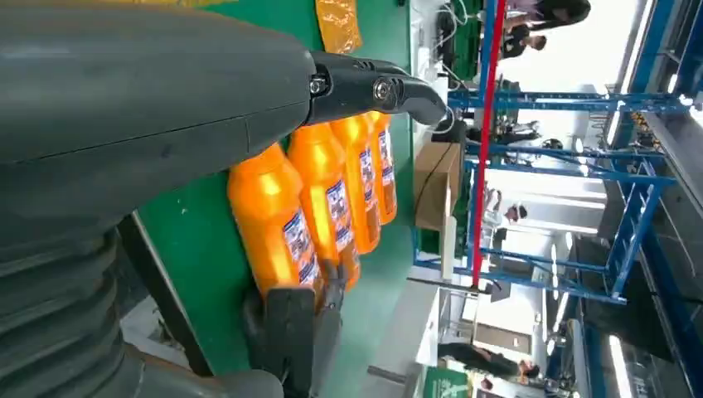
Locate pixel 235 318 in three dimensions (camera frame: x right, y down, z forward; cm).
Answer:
(-13.9, 13.5, 40.4)

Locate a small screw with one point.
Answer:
[384,88]

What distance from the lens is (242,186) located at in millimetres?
344

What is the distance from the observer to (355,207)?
56.4 cm

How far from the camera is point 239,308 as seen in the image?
15.92 inches

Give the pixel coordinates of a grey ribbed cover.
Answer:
(50, 308)

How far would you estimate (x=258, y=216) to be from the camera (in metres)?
0.350

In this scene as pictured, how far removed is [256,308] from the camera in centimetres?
39.1

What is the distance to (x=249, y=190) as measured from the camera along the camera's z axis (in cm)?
34.4

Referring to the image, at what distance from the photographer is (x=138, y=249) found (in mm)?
303

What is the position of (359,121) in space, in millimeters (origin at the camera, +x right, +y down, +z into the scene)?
(2, -116, 520)

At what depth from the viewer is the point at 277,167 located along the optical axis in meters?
0.355
